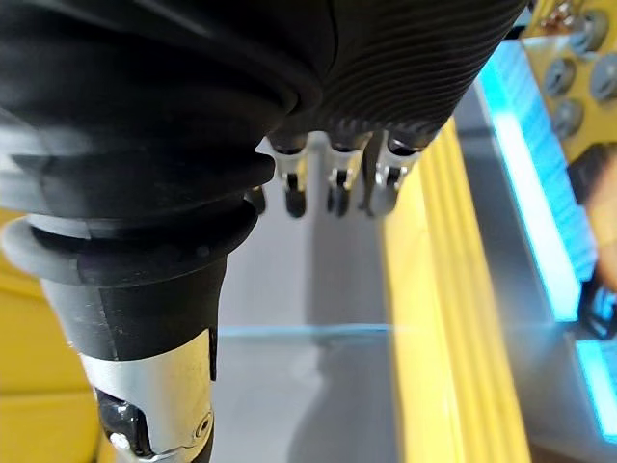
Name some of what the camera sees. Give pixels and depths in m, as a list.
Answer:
- dark ribbed cover (415, 49): 0.062 m
- smooth black cuff (136, 251): 0.059 m

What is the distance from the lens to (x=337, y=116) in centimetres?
8.5

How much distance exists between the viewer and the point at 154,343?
0.076m

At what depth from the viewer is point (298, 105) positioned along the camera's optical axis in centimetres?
6.6

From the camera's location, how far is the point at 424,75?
2.77 inches

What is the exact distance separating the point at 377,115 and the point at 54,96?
72 mm

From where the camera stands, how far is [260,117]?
0.196 ft

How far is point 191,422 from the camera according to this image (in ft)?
0.311

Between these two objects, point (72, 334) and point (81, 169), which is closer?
point (81, 169)

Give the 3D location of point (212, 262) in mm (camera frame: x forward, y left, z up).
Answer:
(74, 22, -4)

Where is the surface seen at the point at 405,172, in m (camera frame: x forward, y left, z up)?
(0.138, -0.048, 0.034)

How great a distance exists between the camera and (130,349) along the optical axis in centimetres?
7.5

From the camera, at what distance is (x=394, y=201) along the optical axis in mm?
147

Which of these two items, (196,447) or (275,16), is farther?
(196,447)

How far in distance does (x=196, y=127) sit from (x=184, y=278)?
0.035 meters

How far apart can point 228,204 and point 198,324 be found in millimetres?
35

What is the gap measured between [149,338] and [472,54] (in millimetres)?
100
